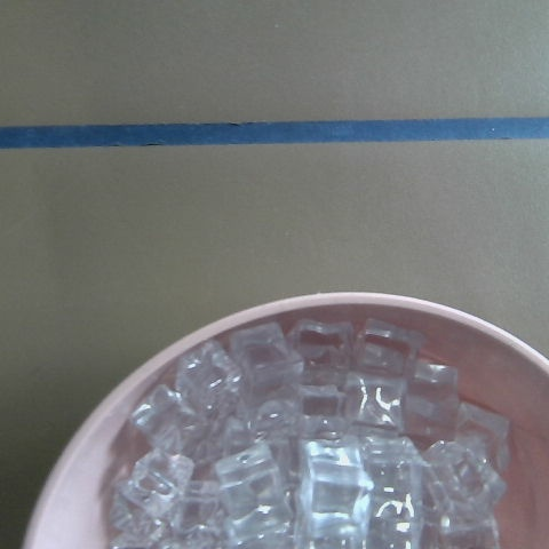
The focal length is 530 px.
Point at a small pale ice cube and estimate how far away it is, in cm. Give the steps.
Position in the image: (156, 485)
Edges: (140, 506), (174, 454)
Size in the image = √((174 - 140)² + (506 - 454)²) = 62 px
Real size ≈ 2.5 cm
Distance = focal length × real size / size in the image = 530 × 2.5 / 62 = 21.4 cm
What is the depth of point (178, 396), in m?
0.200
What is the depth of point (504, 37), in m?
0.254
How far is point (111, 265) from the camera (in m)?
0.253
